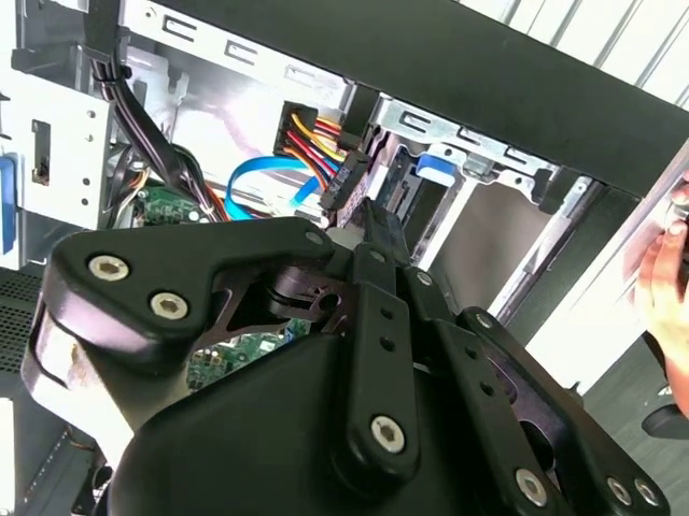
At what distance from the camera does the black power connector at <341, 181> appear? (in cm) 15.7 centimeters
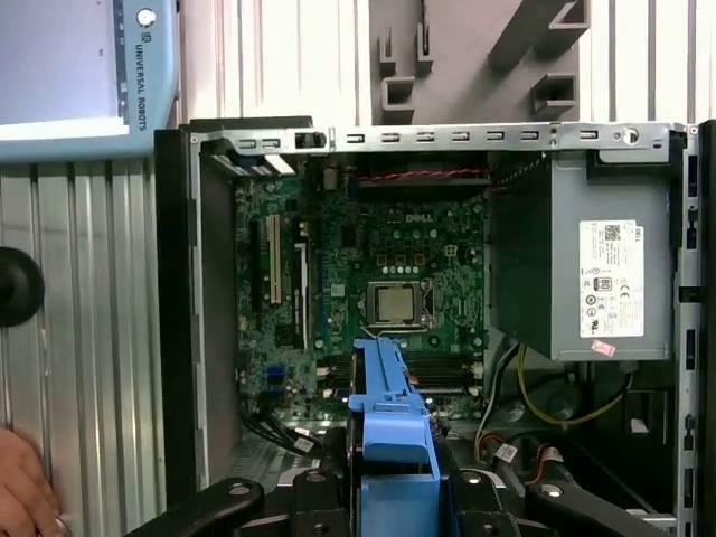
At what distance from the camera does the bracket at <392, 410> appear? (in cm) 14.3 centimeters
